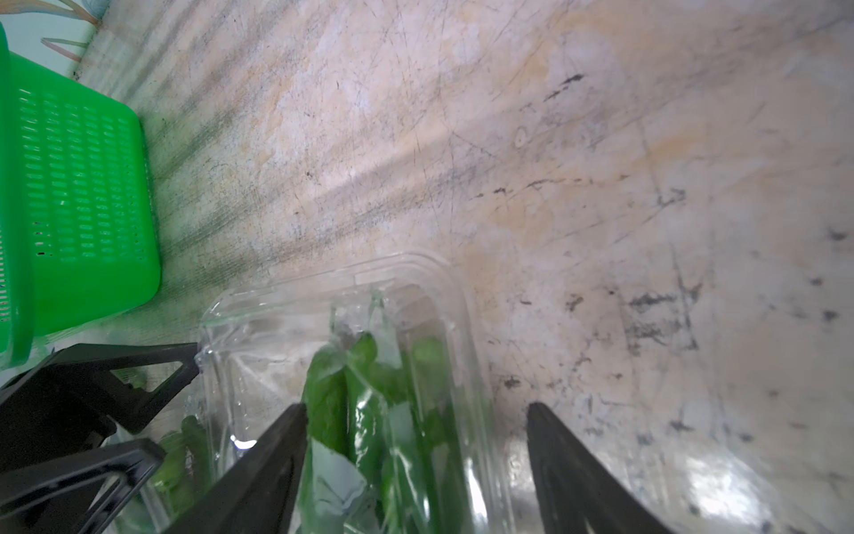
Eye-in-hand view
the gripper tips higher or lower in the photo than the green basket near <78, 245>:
lower
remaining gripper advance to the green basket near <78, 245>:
16 centimetres
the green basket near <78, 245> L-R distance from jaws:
28 centimetres left
